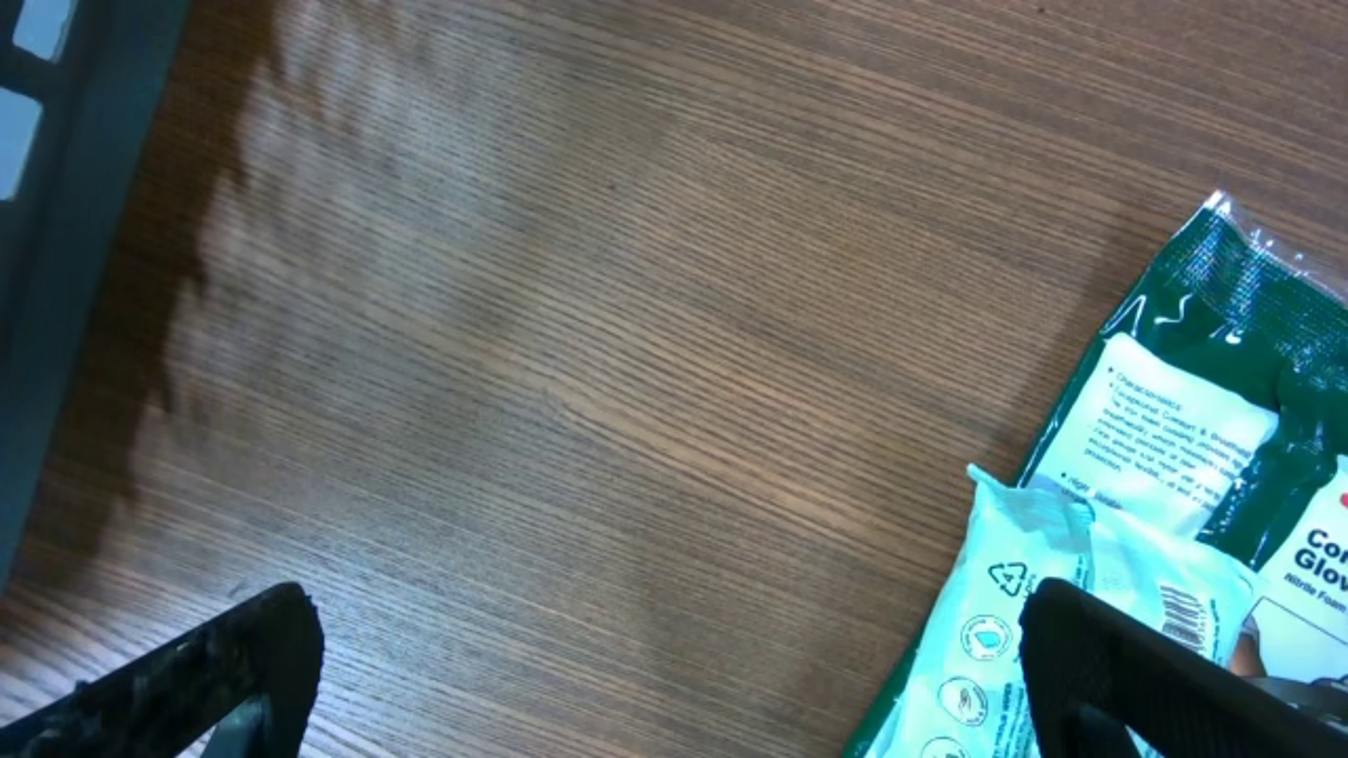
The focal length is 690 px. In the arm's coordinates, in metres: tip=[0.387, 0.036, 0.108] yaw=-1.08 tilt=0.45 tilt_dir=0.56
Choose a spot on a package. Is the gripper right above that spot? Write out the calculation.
Package: at (1041, 535)
Spot straight below the gripper: (687, 487)
Error right in the image ≈ 0.095 m
Error up in the image ≈ -0.007 m
Image right, in the arm's axes = (cos(yaw), sin(yaw)) = (cos(-1.08), sin(-1.08)) = (0.471, -0.882)
Image up, in the arm's axes = (-sin(yaw), cos(yaw)) = (0.882, 0.471)
Move = error right * image right + error up * image up = 0.095 * (0.471, -0.882) + (-0.007) * (0.882, 0.471) = (0.039, -0.087) m
Target = tip + move = (0.387, 0.036) + (0.039, -0.087) = (0.426, -0.051) m
Distance to move = sqrt(0.039^2 + (-0.087)^2) = 0.095 m
Lined up (within 0.02 m)? 0.095 >= 0.02, so no
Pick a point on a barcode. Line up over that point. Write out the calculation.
Barcode: at (1186, 613)
Spot straight below the gripper: (687, 487)
Error right in the image ≈ 0.136 m
Error up in the image ≈ -0.028 m
Image right, in the arm's axes = (cos(yaw), sin(yaw)) = (cos(-1.08), sin(-1.08)) = (0.471, -0.882)
Image up, in the arm's axes = (-sin(yaw), cos(yaw)) = (0.882, 0.471)
Move = error right * image right + error up * image up = 0.136 * (0.471, -0.882) + (-0.028) * (0.882, 0.471) = (0.039, -0.133) m
Target = tip + move = (0.387, 0.036) + (0.039, -0.133) = (0.426, -0.097) m
Distance to move = sqrt(0.039^2 + (-0.133)^2) = 0.139 m
Lined up to begin with (within 0.02 m)? 0.139 >= 0.02, so no
